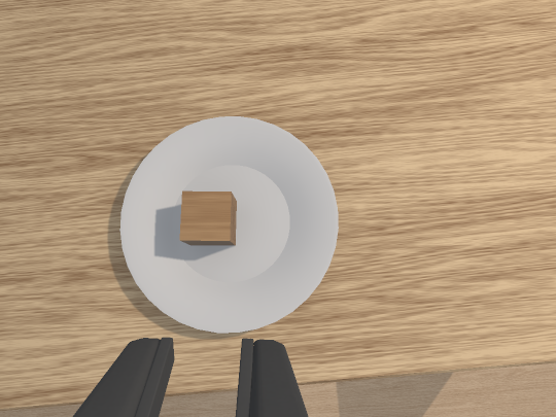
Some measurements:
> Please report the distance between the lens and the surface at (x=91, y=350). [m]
Roughly 0.328 meters
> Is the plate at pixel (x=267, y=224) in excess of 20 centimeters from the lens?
Yes
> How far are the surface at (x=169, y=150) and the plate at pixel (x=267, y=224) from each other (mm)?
Roughly 94 millimeters
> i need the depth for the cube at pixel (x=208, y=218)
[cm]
Roughly 30.4 centimeters
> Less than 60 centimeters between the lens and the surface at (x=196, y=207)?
Yes
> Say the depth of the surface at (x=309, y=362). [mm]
Roughly 323 millimeters
